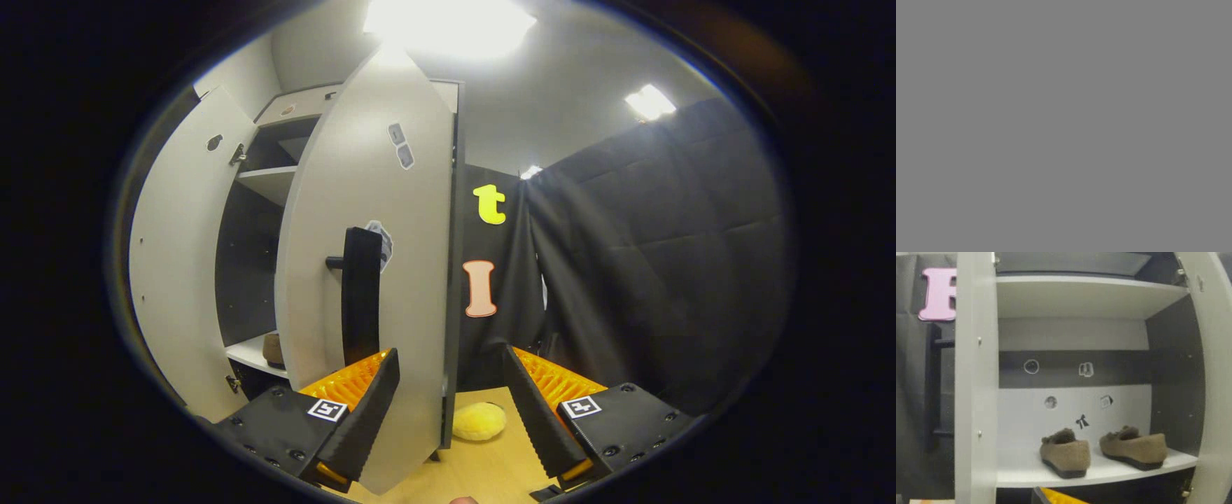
camera depth of the spot at (1133,283)	516mm
spatial distance the spot at (1087,292) to the spot at (1005,315)	267mm
depth at the spot at (929,285)	961mm
lens-to-spot at (1033,367) distance	710mm
sensor-to-spot at (1090,386) distance	722mm
